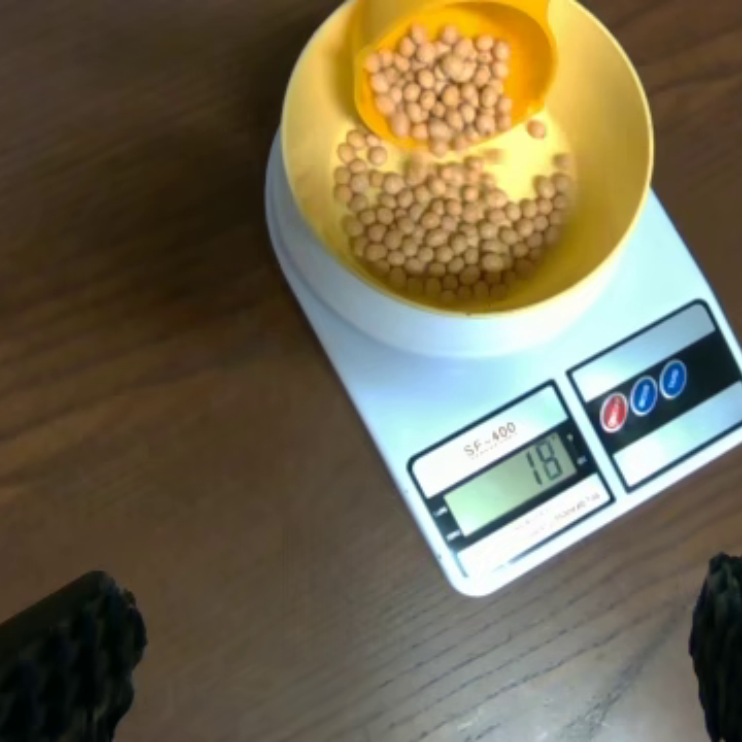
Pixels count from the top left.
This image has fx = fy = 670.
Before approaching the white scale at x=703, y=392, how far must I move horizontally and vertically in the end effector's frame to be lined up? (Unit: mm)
118 millimeters to the right, 56 millimeters down
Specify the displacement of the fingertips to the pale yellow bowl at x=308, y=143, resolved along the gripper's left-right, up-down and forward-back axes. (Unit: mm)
36 millimeters to the left, 43 millimeters up, 162 millimeters forward
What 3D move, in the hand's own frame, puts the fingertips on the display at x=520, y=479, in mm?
41 millimeters to the right, 81 millimeters down, 147 millimeters forward
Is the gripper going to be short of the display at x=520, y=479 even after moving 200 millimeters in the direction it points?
no
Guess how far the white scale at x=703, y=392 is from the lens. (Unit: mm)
274 millimeters
